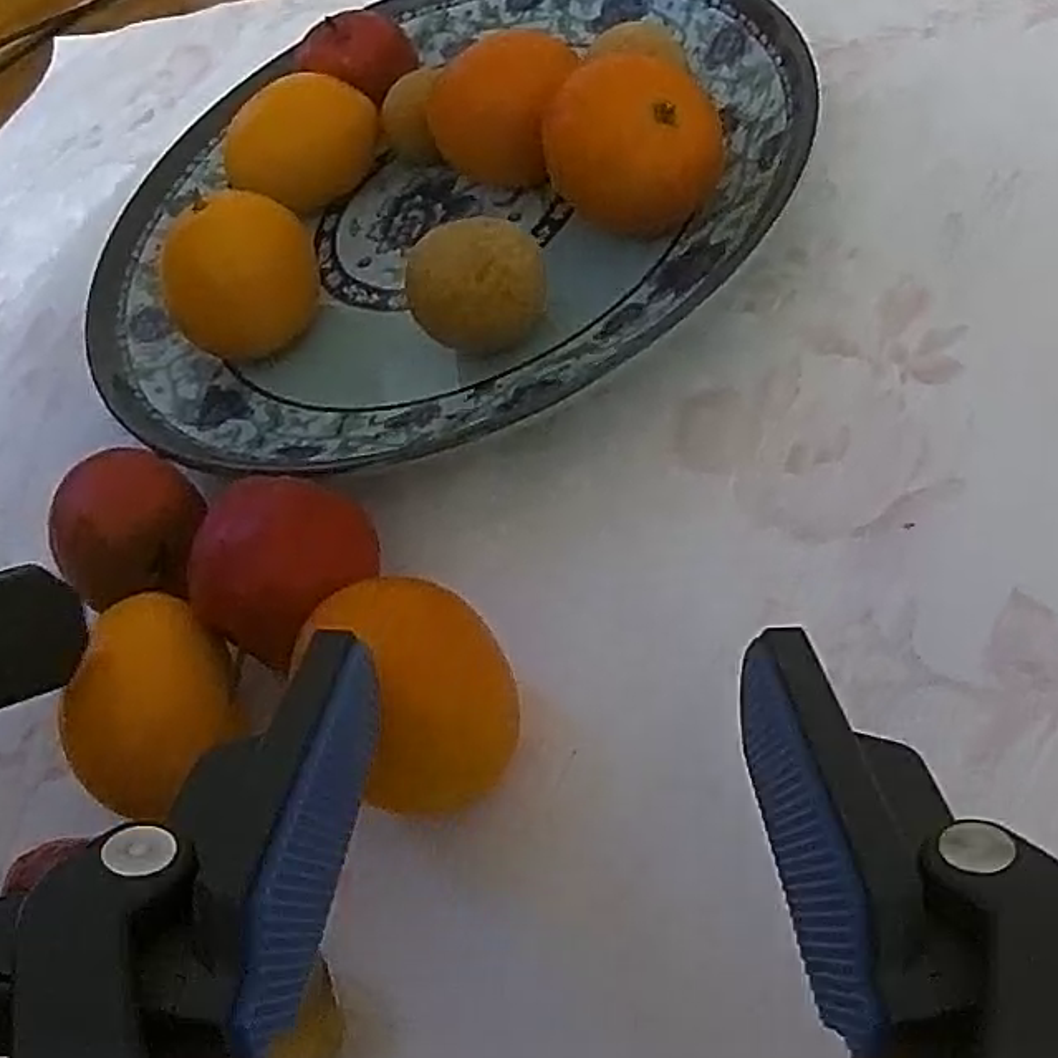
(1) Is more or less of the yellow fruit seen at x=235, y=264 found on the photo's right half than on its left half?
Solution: less
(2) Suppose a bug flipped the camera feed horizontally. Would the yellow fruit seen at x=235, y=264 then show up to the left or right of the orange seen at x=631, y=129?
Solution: right
